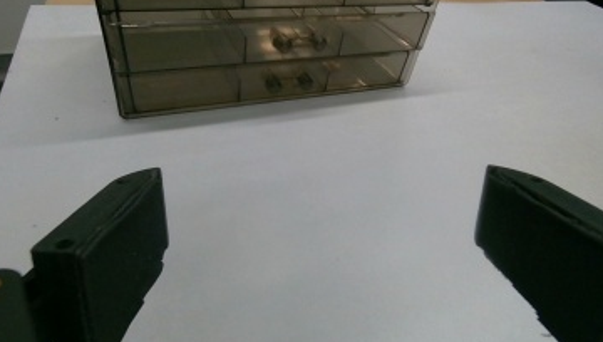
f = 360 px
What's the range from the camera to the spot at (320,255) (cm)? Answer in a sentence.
The estimated depth of the spot at (320,255) from the camera is 18.6 cm.
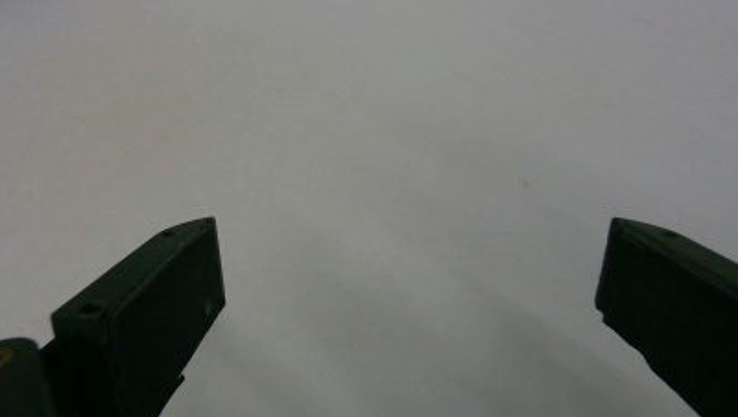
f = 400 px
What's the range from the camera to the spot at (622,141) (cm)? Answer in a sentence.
The estimated depth of the spot at (622,141) from the camera is 16.3 cm.
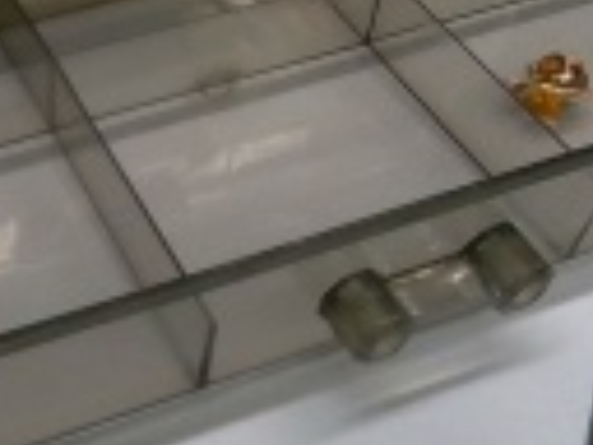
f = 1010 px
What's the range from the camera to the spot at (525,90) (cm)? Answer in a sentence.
The estimated depth of the spot at (525,90) from the camera is 21.9 cm.
